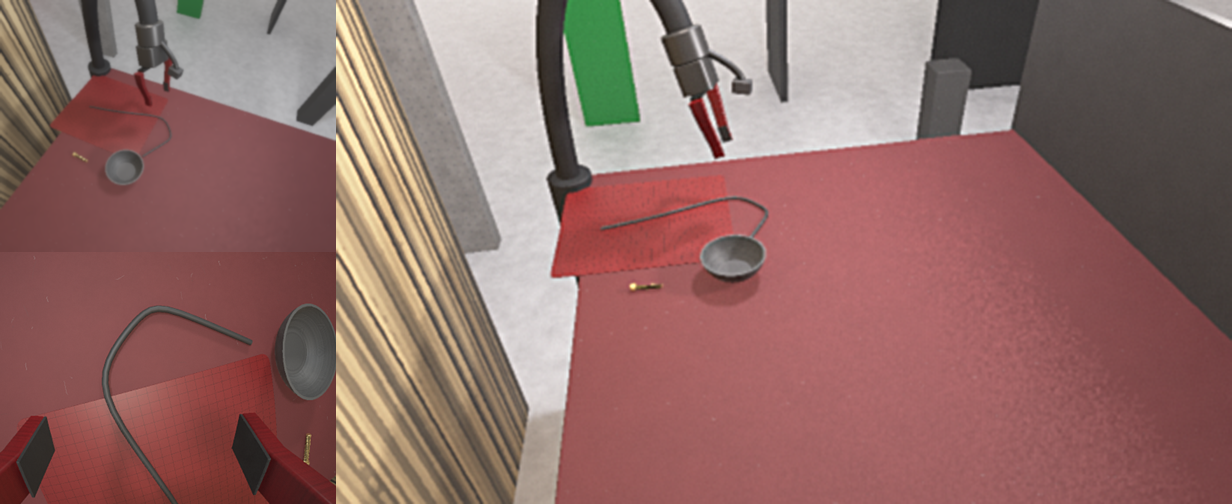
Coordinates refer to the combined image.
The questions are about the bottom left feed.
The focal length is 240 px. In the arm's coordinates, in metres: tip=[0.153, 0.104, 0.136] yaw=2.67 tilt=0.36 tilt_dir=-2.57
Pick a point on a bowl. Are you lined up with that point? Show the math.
Bowl: pixel (306, 351)
Spot straight below the gripper: (119, 393)
Offset right in the image ≈ 0.242 m
Offset up in the image ≈ 0.041 m
Image right, in the arm's axes = (cos(yaw), sin(yaw)) = (cos(2.67), sin(2.67)) = (-0.891, 0.454)
Image up, in the arm's axes = (-sin(yaw), cos(yaw)) = (-0.454, -0.891)
Move = offset right × image right + offset up × image up = 0.242 × (-0.891, 0.454) + 0.041 × (-0.454, -0.891) = (-0.234, 0.073) m
Target = tip + move = (0.153, 0.104) + (-0.234, 0.073) = (-0.081, 0.177) m
Length of the move = √((-0.234)² + 0.073²) = 0.245 m
Lined up (within 0.02 m)? 0.245 ≥ 0.02, so no
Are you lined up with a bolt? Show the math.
Bolt: pixel (306, 449)
Spot straight below the gripper: (119, 393)
Offset right in the image ≈ 0.260 m
Offset up in the image ≈ -0.095 m
Image right, in the arm's axes = (cos(yaw), sin(yaw)) = (cos(2.67), sin(2.67)) = (-0.891, 0.454)
Image up, in the arm's axes = (-sin(yaw), cos(yaw)) = (-0.454, -0.891)
Move = offset right × image right + offset up × image up = 0.260 × (-0.891, 0.454) + (-0.095) × (-0.454, -0.891) = (-0.189, 0.203) m
Target = tip + move = (0.153, 0.104) + (-0.189, 0.203) = (-0.036, 0.307) m
Length of the move = √((-0.189)² + 0.203²) = 0.277 m
Lined up (within 0.02 m)? 0.277 ≥ 0.02, so no
